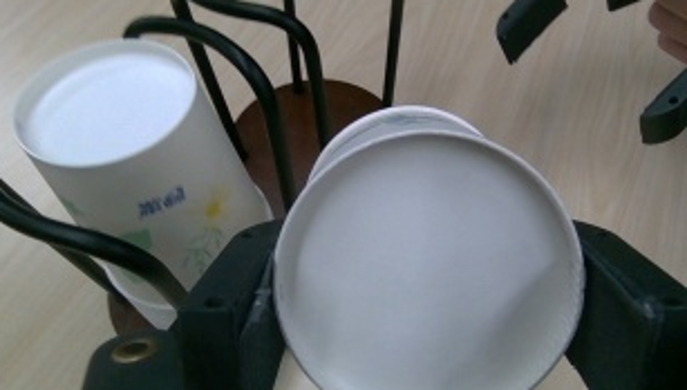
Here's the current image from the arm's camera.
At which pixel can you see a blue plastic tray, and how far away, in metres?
I don't see the blue plastic tray anywhere in the frame.
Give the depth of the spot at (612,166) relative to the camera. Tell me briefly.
Its depth is about 0.30 meters.
